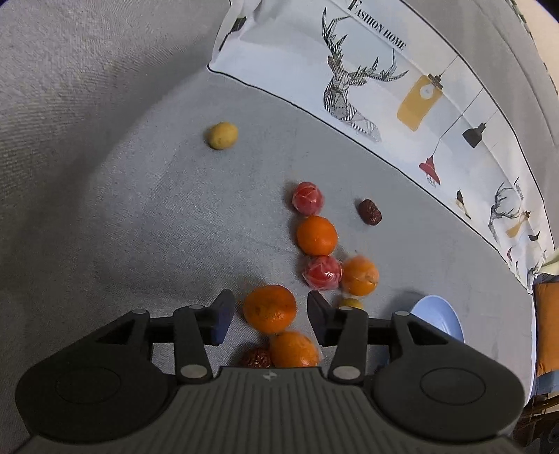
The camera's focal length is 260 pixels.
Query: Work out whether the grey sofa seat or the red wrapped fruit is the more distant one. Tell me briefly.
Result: The red wrapped fruit is further away.
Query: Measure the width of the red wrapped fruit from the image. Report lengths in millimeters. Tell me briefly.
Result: It measures about 31 millimeters.
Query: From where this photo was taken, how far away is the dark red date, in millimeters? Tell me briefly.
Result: Roughly 168 millimeters from the viewpoint.
